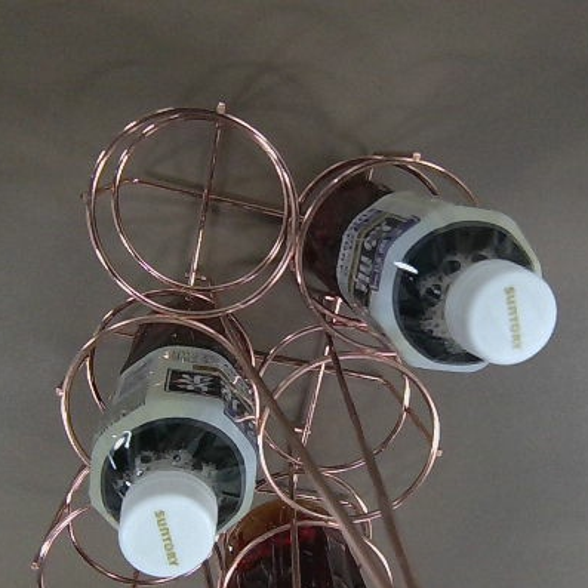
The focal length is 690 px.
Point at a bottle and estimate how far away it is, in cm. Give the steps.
Pixel: (445, 274)
Edge pixels: (408, 363), (450, 203)
Apparent size = sqrt((450 - 408)^2 + (363 - 203)^2) = 165 px
True size: about 6.0 cm
Depth = focal length * true size / apparent size = 690 * 6.0 / 165 = 25.1 cm
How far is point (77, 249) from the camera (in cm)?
39.8
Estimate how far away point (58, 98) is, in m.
0.374
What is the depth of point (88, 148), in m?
0.382
